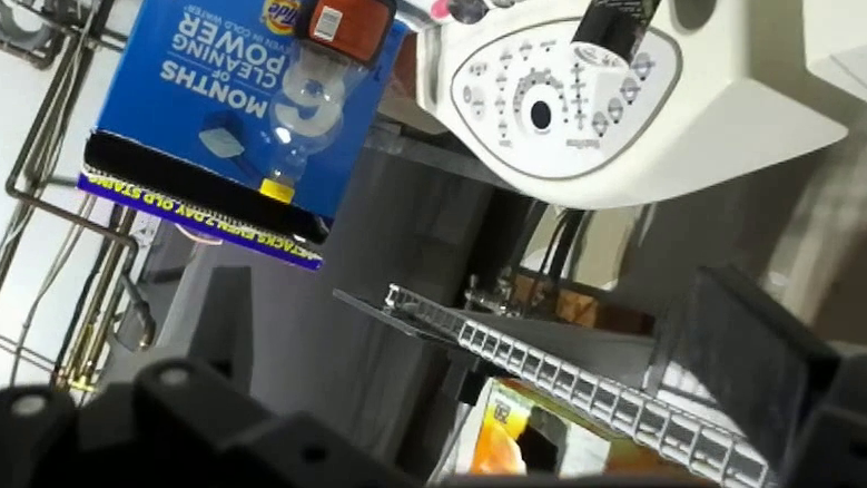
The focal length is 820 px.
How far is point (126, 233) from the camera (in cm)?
230.6
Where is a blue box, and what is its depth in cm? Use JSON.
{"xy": [228, 124], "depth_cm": 92.2}
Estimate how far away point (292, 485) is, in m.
0.086
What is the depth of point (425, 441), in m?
1.410
